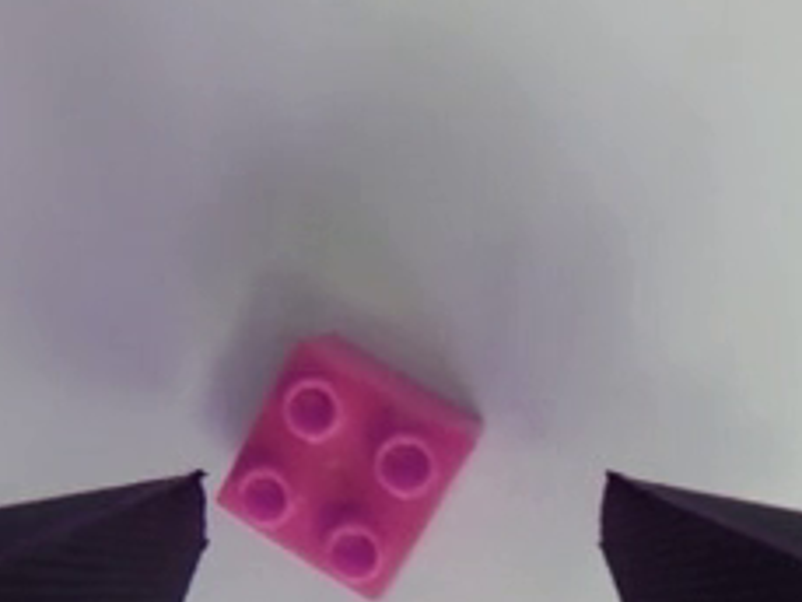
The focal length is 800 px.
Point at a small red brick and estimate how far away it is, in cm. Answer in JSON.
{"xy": [351, 463], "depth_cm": 12.1}
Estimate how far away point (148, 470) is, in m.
0.144
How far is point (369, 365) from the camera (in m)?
0.132
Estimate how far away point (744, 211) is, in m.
0.129
